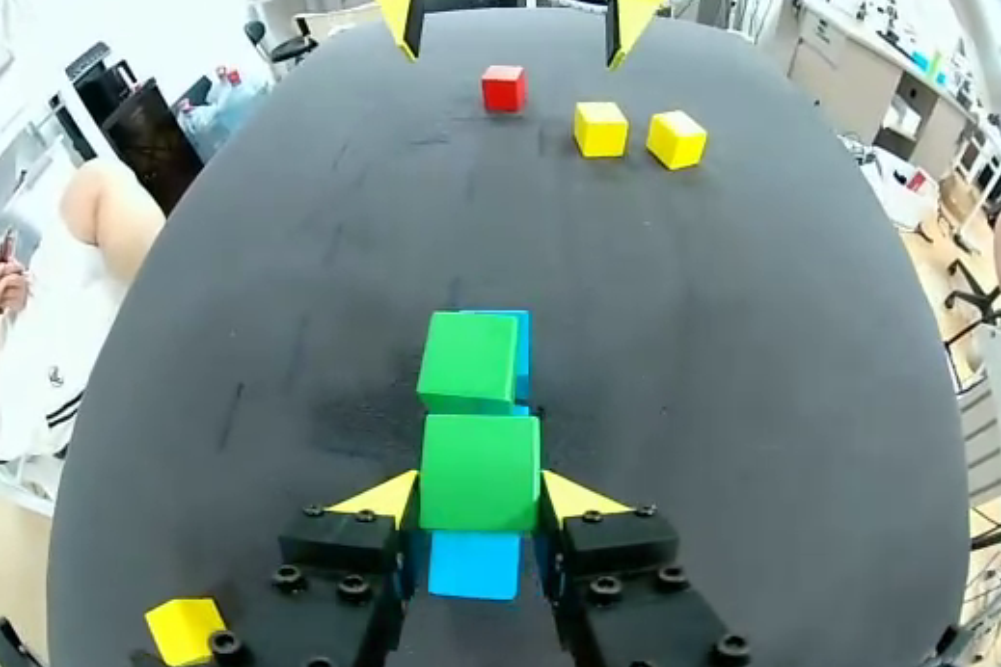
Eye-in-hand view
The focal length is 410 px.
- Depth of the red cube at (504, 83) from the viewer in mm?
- 286mm, roughly.
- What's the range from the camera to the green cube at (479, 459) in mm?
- 100mm from the camera.
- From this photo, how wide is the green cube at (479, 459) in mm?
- Looks like 30mm.
